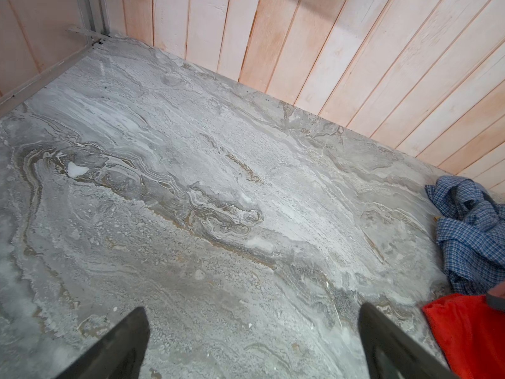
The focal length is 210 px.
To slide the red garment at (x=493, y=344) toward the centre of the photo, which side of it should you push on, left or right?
right
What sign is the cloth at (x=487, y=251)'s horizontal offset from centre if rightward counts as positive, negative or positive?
positive
